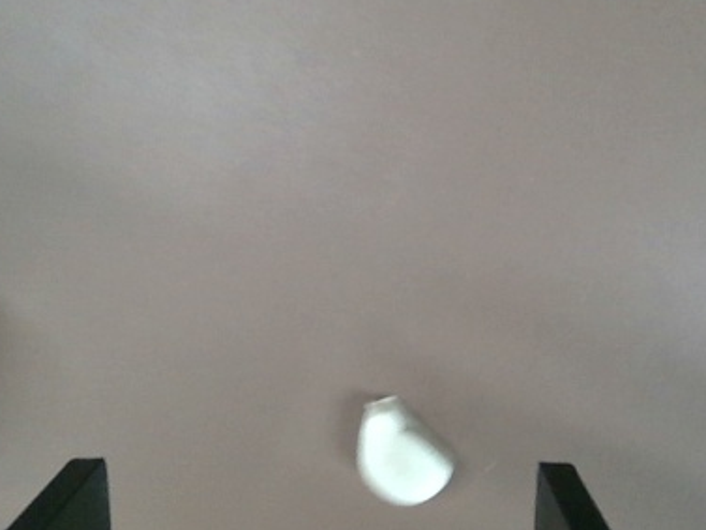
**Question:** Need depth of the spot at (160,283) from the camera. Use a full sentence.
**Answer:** The z-distance from the camera to the spot at (160,283) is 484 millimetres.

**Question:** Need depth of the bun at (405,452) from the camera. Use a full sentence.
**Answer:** The z-distance from the camera to the bun at (405,452) is 451 millimetres.

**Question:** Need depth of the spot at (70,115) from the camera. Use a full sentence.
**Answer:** The z-distance from the camera to the spot at (70,115) is 478 millimetres.

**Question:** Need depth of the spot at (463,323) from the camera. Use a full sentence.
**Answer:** The z-distance from the camera to the spot at (463,323) is 467 millimetres.

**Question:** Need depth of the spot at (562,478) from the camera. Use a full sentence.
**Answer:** The z-distance from the camera to the spot at (562,478) is 139 millimetres.

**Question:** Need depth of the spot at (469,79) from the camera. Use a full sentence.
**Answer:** The z-distance from the camera to the spot at (469,79) is 451 millimetres.

